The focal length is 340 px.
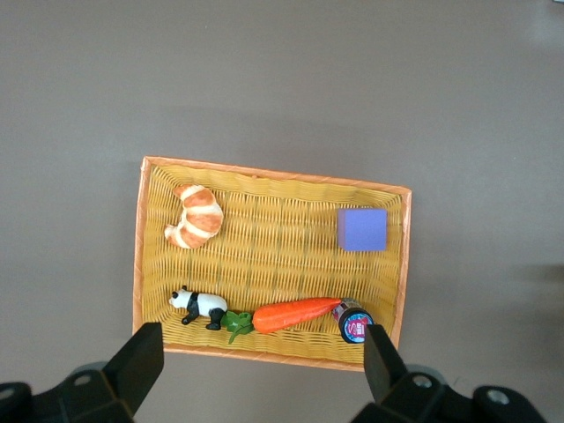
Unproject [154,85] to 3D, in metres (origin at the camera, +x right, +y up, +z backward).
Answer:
(-0.207, 0.207, -0.541)

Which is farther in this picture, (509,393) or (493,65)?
(493,65)

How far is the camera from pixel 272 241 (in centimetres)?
55.6

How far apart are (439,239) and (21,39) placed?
74.0 cm

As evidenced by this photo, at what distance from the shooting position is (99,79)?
0.537 m

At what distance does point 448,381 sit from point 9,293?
74.9cm

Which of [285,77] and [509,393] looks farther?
[285,77]

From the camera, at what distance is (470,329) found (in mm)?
581

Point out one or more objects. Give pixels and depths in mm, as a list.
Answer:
- orange-yellow wicker tray (274,182): 509 mm

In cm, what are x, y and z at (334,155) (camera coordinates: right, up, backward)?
(8.1, 9.7, -55.7)

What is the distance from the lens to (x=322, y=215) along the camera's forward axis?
0.556 m

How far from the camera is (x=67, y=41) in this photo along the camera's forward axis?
532 millimetres

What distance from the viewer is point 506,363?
58.7 centimetres

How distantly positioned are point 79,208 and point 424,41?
2.036 feet

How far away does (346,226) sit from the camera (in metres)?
0.494

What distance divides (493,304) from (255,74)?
21.89 inches

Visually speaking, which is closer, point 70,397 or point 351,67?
point 70,397

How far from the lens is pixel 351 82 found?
21.70 inches
